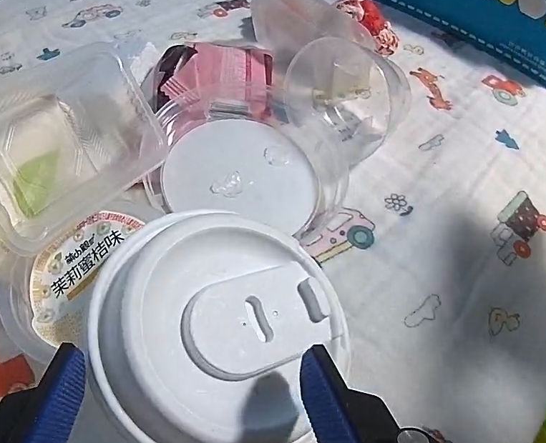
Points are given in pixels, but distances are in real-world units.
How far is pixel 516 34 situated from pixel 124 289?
0.368 m

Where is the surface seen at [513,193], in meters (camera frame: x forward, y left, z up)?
(0.231, -0.142, 0.018)

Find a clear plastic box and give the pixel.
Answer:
(46, 136)

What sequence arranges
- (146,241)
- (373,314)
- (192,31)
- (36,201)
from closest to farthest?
(146,241)
(36,201)
(373,314)
(192,31)

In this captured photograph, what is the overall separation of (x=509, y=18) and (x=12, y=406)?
1.332ft

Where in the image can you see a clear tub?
(340, 93)

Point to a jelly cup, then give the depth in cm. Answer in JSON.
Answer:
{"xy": [61, 286], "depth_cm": 14.4}

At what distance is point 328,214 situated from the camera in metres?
0.211

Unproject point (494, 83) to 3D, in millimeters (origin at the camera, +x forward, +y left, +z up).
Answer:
(307, -179, 108)

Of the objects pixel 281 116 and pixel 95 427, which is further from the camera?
pixel 281 116

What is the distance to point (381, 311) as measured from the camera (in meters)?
0.178

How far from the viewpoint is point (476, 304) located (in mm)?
183

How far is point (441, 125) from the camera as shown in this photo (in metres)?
0.265

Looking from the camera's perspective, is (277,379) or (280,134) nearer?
(277,379)

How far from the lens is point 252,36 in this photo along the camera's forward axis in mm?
317

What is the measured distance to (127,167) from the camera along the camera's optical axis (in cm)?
17.7

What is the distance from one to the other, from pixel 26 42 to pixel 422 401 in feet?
1.200

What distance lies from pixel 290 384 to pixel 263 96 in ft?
0.564

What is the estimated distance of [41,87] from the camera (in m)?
0.166

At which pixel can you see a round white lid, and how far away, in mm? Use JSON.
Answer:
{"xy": [240, 172], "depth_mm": 211}

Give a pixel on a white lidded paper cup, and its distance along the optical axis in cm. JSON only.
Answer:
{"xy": [218, 336], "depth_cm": 11.9}

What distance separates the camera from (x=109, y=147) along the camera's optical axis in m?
0.185
